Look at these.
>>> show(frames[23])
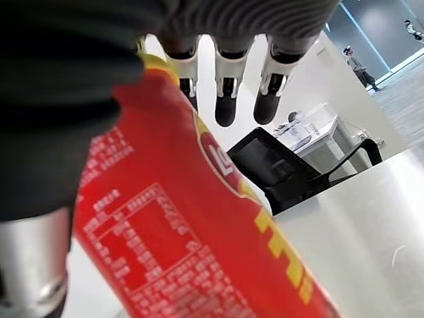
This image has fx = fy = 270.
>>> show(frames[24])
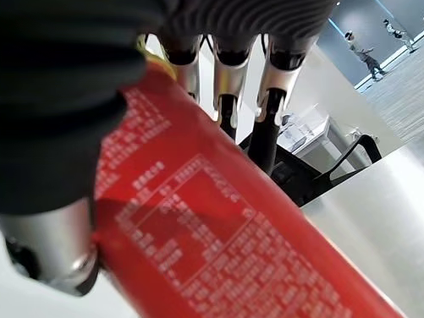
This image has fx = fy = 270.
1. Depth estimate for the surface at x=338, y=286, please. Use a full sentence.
The distance between the lens and the surface at x=338, y=286 is 8.4 cm.
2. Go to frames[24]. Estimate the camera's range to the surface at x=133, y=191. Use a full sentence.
The camera is separated from the surface at x=133, y=191 by 8.5 cm.
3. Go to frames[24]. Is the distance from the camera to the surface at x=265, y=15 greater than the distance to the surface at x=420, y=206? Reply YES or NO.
NO
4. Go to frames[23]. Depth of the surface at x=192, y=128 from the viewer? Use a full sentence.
The surface at x=192, y=128 is at a depth of 9.1 cm.
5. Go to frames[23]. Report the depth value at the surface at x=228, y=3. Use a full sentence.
Along the camera's viewing axis, the surface at x=228, y=3 is 7.1 cm out.
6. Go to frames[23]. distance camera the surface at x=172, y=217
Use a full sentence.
By my estimate, the surface at x=172, y=217 is 8.5 cm from the camera.
